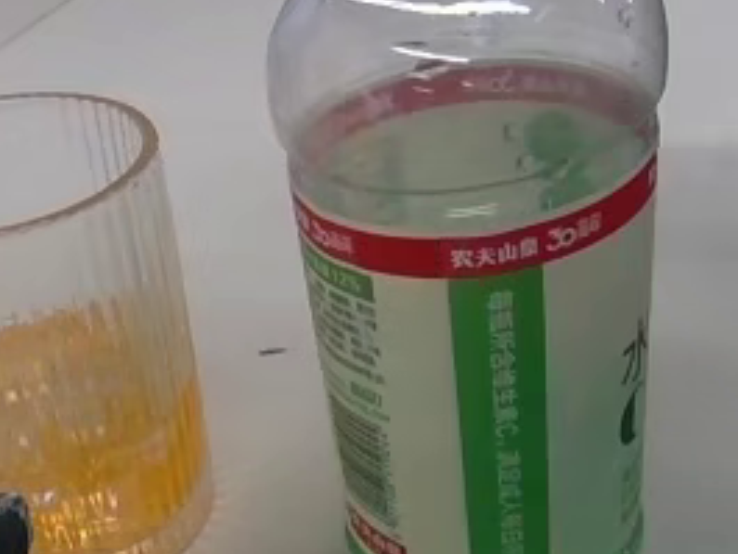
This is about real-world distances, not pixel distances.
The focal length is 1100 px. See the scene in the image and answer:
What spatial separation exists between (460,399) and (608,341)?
0.086 feet

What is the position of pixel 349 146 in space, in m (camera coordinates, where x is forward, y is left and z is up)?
(0.171, 0.003, 0.020)

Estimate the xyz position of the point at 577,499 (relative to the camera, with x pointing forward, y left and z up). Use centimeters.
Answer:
(19.6, -3.7, -4.0)

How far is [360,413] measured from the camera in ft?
0.630

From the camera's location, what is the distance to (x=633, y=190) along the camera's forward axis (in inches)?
6.88

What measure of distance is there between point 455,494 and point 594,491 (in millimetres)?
26

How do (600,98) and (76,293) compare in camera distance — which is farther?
(76,293)

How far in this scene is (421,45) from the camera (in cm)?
16.5

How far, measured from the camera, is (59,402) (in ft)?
0.728

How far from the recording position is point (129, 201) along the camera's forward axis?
0.693ft

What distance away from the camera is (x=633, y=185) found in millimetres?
175

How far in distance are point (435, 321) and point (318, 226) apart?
24 mm

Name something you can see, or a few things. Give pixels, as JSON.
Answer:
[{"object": "ribbed clear tumbler", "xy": [15, 341]}]

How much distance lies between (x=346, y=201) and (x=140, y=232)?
6.1 centimetres

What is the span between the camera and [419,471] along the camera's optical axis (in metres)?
0.191

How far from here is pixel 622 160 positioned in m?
0.171
